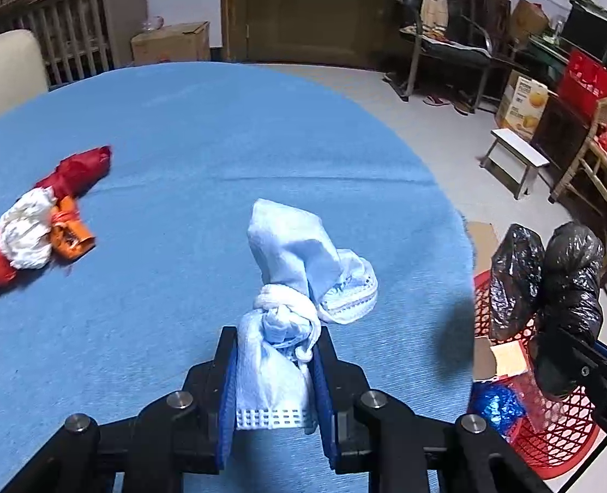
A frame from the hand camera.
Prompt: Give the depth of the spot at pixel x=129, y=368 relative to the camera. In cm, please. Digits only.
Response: 18.4

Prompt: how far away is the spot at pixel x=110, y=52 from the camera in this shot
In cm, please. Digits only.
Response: 150.4

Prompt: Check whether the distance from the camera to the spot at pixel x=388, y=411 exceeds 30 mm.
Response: Yes

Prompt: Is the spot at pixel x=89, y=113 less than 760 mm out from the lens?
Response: Yes

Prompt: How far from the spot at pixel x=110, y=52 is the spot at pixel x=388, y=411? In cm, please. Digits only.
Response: 219.5

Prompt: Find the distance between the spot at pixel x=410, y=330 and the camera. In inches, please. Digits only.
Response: 8.7

